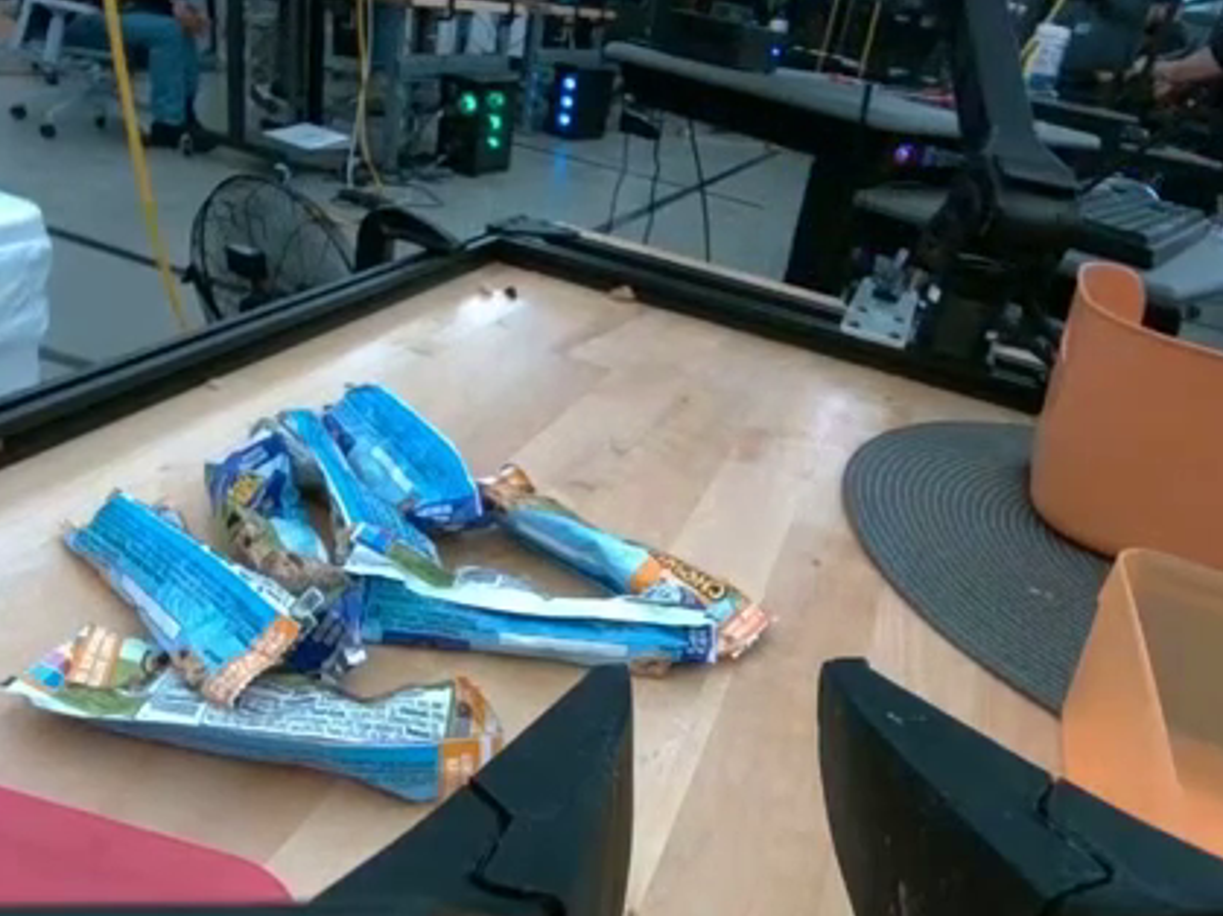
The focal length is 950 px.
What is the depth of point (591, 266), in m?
0.738
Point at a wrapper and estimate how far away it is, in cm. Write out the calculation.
Position in the image: (640, 573)
Opposite edges: (483, 481), (757, 637)
Size in the image = √((757 - 483)² + (637 - 481)²) = 315 px
Physical size ≈ 12.8 cm
Depth = focal length · physical size / size in the image = 950 · 12.8 / 315 = 38.6 cm
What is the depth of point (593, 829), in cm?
7.2
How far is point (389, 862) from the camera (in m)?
0.063
